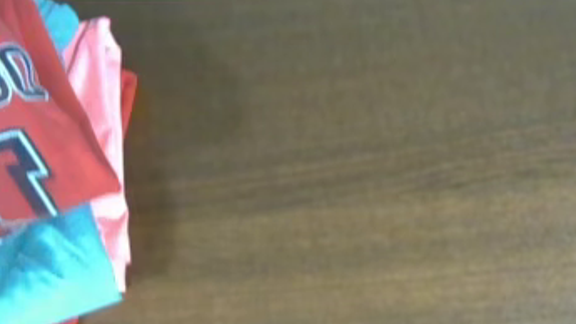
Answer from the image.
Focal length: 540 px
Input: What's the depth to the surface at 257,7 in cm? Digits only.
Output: 46.1
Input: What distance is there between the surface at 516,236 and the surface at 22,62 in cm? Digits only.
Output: 33.0
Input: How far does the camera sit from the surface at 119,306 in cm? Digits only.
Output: 36.9
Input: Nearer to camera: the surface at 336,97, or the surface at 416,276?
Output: surface at 416,276
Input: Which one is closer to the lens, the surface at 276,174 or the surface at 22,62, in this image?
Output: surface at 22,62
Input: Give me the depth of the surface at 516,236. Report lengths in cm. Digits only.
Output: 36.7
